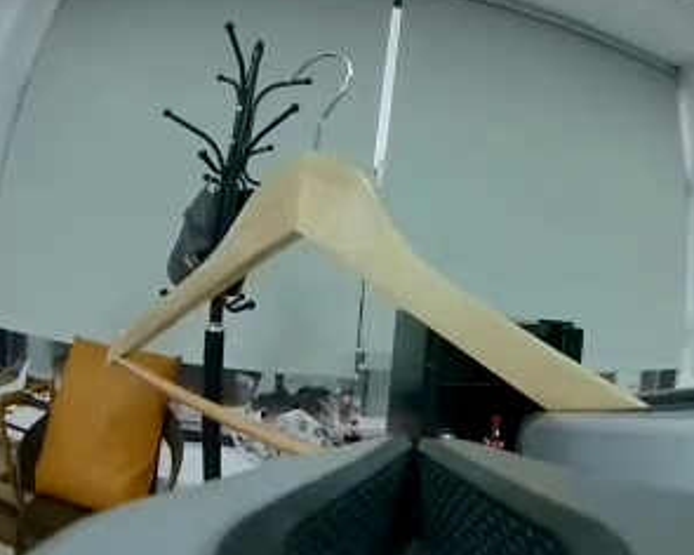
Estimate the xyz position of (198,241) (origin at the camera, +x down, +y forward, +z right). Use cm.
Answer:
(-9.3, 91.4, -38.7)

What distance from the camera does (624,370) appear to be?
1.415m

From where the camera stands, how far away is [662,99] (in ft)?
4.758

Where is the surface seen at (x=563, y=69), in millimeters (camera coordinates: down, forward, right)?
(-1081, 1430, 1068)

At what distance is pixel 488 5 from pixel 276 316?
1795 mm

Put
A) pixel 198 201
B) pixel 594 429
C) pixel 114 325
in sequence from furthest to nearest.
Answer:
pixel 114 325 → pixel 198 201 → pixel 594 429

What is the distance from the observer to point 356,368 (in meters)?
1.365

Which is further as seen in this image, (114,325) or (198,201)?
(114,325)

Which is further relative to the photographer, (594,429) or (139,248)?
(139,248)

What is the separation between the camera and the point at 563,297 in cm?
141.3

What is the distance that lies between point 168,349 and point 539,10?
2.359 metres

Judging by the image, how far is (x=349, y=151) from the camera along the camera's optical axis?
1.380 m

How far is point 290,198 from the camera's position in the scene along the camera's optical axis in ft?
0.605

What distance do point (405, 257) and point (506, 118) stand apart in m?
1.611

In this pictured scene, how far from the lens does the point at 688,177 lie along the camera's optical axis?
1.433 metres

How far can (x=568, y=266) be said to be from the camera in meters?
1.417

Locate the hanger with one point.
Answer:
[365, 250]

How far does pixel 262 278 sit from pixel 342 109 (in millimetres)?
753

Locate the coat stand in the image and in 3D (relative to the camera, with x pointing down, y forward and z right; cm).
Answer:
(224, 163), at (-28.9, 88.7, -31.9)
